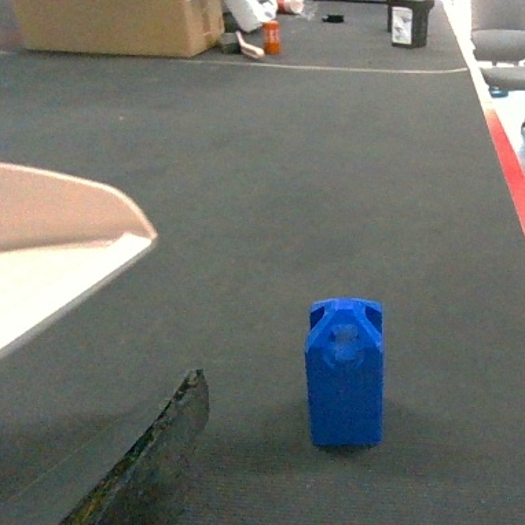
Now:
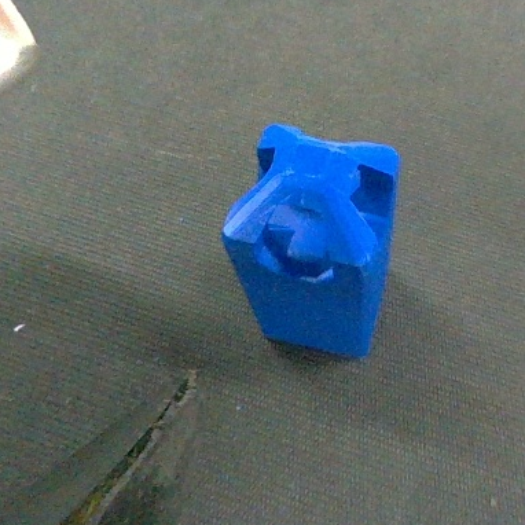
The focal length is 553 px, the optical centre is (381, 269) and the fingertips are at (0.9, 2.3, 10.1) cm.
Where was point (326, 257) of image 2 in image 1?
[359, 351]
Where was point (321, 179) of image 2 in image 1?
[352, 309]
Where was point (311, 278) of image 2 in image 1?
[352, 367]
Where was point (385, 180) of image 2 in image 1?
[378, 316]
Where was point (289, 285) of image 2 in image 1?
[339, 376]
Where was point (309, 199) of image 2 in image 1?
[348, 321]
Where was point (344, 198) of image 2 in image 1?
[364, 318]
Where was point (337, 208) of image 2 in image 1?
[363, 322]
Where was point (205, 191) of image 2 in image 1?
[253, 378]
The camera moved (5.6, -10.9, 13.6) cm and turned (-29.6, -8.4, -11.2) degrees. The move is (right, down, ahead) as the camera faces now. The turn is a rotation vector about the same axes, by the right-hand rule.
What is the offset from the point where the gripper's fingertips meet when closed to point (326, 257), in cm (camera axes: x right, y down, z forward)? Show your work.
Same point in image 1: (359, 351)
Lens distortion: small
Without the rotation = (359, 351) rotated by (29.6, 8.4, 11.2) degrees = (456, 58)
Shift in y = 58 − 257 = -199 px
Pixels from centre = 58 − 269 = -211 px
Depth = (focal length × move down − pixels from centre × move ahead) / shift = (553 × (-10.9) − (-211) × 13.6) / (-199) = (-6027.7 − (-2869.6)) / (-199) = -3158.1 / (-199) = 15.9 cm
Right of the camera = (x − centre x) × depth / focal length = (326 − 381) × 15.9 / 553 = -1.6 cm
Down from the camera = (y − centre y) × depth / focal length = (257 − 269) × 15.9 / 553 = -0.3 cm
From the fingertips = (right, down, depth) − fingertips = (-1.6, -0.3, 15.9) − (0.9, 2.3, 10.1) = (-2.5, -2.6, 5.8) cm
Between the fingers? no
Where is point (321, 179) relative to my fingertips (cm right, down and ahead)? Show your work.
Same point in image 1: (352, 309)
Lens distortion: small
Without the rotation = (352, 309) rotated by (29.6, 8.4, 11.2) degrees = (459, 8)
Shift in y = 8 − 179 = -171 px
Pixels from centre = 8 − 269 = -261 px
Depth = (focal length × move down − pixels from centre × move ahead) / shift = (553 × (-10.9) − (-261) × 13.6) / (-171) = (-6027.7 − (-3549.6)) / (-171) = -2478.1 / (-171) = 14.5 cm
Right of the camera = (x − centre x) × depth / focal length = (321 − 381) × 14.5 / 553 = -1.6 cm
Down from the camera = (y − centre y) × depth / focal length = (179 − 269) × 14.5 / 553 = -2.4 cm
From the fingertips = (right, down, depth) − fingertips = (-1.6, -2.4, 14.5) − (0.9, 2.3, 10.1) = (-2.5, -4.7, 4.4) cm
Between the fingers? no
